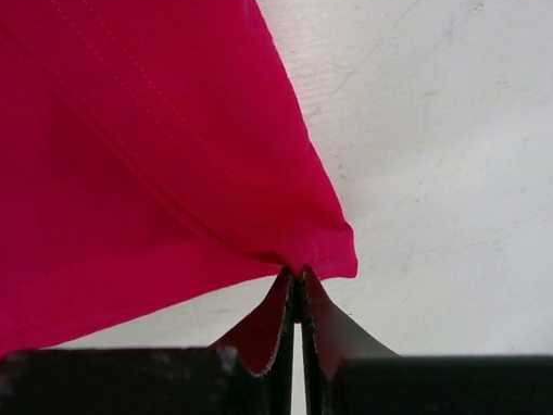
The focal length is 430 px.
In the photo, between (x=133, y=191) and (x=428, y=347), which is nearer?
(x=133, y=191)

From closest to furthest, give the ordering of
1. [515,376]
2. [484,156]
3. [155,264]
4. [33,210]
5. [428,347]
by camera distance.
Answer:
[515,376]
[33,210]
[155,264]
[484,156]
[428,347]

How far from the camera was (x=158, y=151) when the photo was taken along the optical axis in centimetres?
14.9

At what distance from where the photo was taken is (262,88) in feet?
0.475

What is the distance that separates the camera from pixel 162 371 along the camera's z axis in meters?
0.033

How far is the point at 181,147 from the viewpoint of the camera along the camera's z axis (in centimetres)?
15.0

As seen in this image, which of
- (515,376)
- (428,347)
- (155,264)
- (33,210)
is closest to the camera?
(515,376)

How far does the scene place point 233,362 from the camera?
35 millimetres

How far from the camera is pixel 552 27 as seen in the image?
17.4 cm

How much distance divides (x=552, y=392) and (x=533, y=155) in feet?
0.704

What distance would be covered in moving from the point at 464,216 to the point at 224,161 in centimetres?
13.3

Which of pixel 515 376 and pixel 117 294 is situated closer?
pixel 515 376

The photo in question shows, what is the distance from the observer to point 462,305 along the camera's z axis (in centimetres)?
25.6

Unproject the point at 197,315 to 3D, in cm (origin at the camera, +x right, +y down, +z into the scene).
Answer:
(-3.6, 4.9, 19.4)

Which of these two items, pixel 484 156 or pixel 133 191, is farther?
pixel 484 156

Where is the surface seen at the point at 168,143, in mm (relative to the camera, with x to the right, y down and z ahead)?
(-37, -22, 149)

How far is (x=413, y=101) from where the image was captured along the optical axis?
172 mm

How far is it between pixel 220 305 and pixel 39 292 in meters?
0.072

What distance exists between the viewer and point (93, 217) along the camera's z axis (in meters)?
0.155

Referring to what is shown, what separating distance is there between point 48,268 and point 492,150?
0.197 meters

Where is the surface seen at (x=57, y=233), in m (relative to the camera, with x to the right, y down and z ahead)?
(-0.077, 0.009, 0.154)

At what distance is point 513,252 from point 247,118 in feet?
0.620

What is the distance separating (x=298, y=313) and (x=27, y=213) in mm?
102
